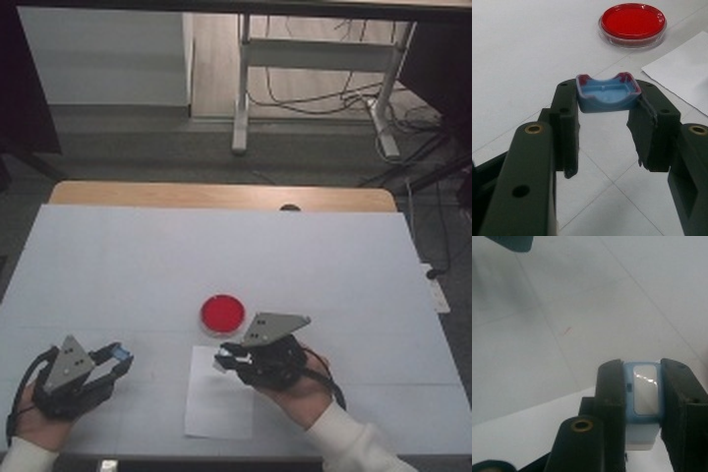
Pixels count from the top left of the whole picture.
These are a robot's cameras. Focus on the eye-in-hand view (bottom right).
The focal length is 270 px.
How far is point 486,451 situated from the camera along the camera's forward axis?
0.171 metres

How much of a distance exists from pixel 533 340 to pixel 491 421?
0.236ft

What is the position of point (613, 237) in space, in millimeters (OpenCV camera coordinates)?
(27, -130, 308)

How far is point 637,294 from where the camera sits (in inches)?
9.79

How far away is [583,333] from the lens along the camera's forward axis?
225 mm

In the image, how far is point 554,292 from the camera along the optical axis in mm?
259

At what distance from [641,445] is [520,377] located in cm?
12.0

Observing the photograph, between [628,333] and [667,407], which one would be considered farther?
[628,333]

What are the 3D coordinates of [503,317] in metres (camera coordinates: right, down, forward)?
(-0.073, -0.031, 0.244)

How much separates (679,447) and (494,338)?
19.1 centimetres

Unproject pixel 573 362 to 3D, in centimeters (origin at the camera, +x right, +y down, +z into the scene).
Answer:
(-1.2, 0.7, 20.8)

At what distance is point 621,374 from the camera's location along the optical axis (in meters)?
0.092

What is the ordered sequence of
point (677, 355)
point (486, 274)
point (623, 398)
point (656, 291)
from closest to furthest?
point (623, 398) < point (677, 355) < point (656, 291) < point (486, 274)

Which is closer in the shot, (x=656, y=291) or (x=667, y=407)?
(x=667, y=407)

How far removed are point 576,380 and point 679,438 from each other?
12.9 cm

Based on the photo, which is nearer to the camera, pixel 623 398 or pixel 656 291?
pixel 623 398

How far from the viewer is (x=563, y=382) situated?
7.79 inches

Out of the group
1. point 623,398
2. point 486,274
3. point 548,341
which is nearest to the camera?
point 623,398

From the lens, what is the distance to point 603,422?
75mm

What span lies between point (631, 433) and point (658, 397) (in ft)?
0.056

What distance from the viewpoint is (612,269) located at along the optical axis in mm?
274

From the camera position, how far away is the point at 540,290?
0.863 feet

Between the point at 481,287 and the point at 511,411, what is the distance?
0.461 ft
